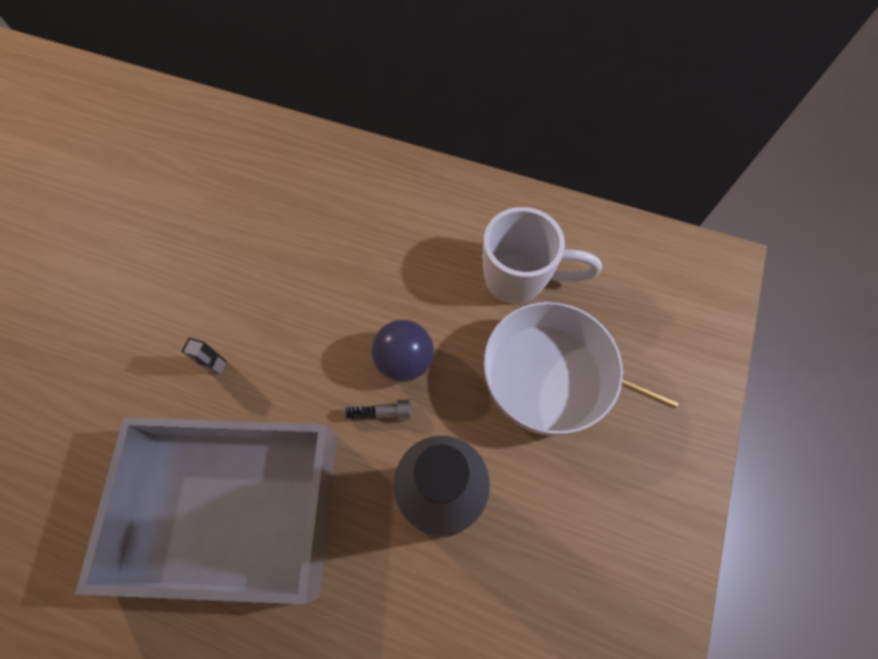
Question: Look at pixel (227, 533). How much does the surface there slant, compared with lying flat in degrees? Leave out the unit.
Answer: 0

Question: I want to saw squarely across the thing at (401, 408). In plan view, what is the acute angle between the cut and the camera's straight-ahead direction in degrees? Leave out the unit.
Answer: 3

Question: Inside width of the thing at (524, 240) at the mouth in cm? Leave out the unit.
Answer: 6

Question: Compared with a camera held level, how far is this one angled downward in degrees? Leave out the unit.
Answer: 68

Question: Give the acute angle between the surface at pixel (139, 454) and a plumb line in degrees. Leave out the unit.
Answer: 0

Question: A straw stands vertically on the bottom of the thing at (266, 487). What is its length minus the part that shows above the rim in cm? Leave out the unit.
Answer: 4

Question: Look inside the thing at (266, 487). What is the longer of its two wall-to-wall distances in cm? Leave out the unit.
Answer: 16

